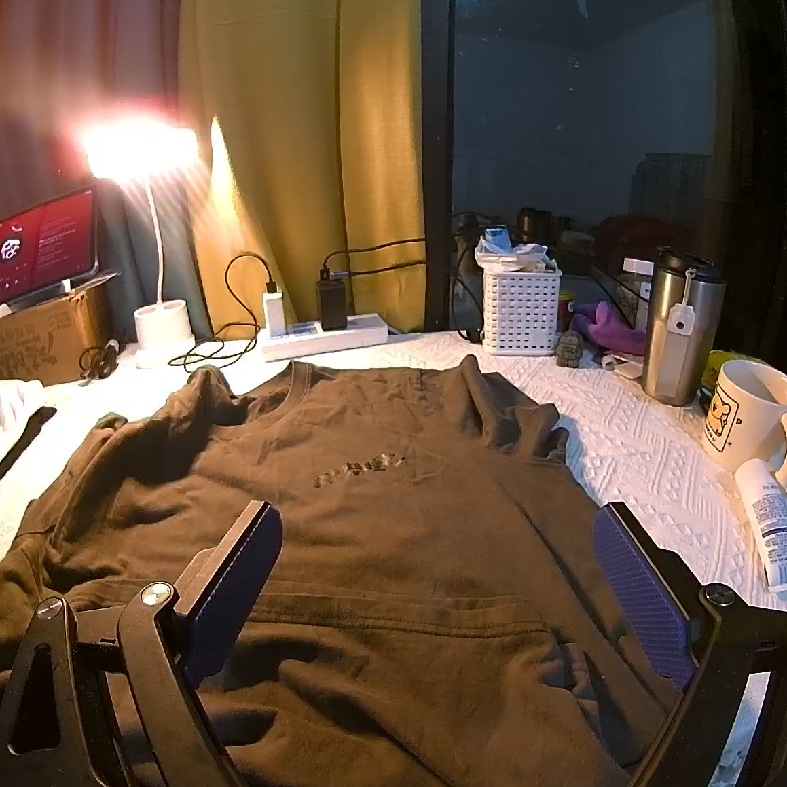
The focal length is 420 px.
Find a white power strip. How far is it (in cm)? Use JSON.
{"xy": [367, 330], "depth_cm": 58.5}
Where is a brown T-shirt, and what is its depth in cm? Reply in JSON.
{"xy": [435, 646], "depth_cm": 19.8}
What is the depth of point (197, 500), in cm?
29.5
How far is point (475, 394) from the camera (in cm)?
41.0
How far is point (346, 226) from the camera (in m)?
0.561
